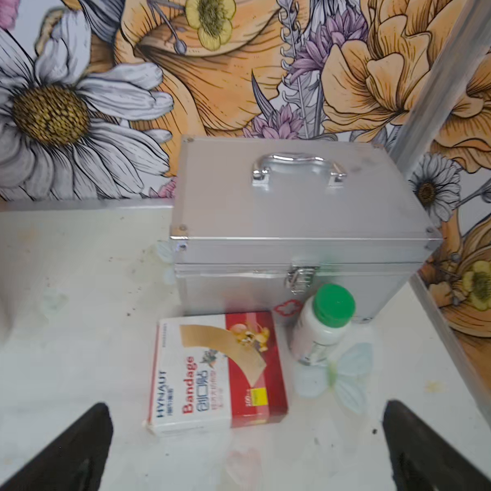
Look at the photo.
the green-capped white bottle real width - 4.7 cm.
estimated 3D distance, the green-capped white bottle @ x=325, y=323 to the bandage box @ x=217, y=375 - 11.9 cm.
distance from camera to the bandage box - 28.0 cm.
